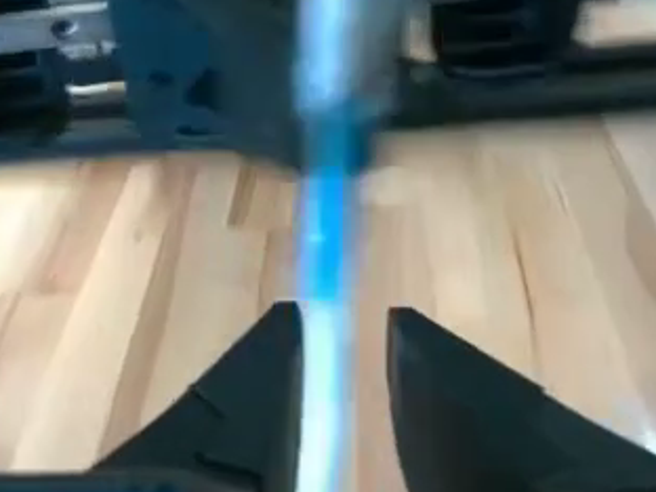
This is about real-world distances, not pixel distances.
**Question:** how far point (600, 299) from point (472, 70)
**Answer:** 21.8 centimetres

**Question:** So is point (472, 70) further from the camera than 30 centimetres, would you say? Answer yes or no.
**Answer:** No

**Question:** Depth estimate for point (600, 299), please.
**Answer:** 37.8 centimetres

